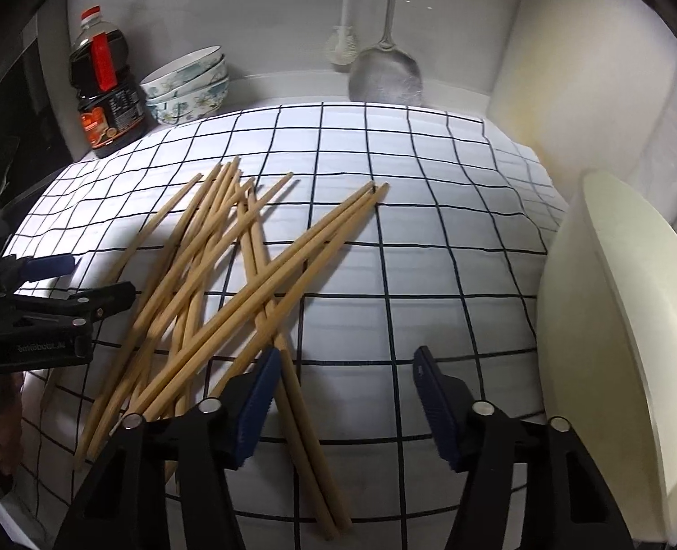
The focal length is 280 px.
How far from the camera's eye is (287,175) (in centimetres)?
21.6

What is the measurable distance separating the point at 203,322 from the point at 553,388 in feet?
0.629

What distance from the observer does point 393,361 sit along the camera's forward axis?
0.133m

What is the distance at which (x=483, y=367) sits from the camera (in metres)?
0.130

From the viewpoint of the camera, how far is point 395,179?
0.726 feet

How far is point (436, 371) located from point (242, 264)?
128 millimetres

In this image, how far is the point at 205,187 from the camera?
0.211 metres

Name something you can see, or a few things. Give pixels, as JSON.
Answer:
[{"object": "cream board", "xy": [592, 342]}, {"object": "cream basin", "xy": [615, 320]}]

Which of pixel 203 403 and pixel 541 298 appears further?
pixel 541 298

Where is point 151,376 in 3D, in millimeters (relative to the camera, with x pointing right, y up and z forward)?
(-104, -54, 120)

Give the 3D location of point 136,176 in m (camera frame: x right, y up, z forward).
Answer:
(-0.224, 0.112, 0.233)

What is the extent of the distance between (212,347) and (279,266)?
6.0 cm

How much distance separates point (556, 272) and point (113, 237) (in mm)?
325

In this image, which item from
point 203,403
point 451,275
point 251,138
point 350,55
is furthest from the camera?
point 350,55

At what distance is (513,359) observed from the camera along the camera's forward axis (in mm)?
132

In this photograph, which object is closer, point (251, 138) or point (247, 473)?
point (247, 473)

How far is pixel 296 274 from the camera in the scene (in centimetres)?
16.1

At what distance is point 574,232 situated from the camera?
0.102m
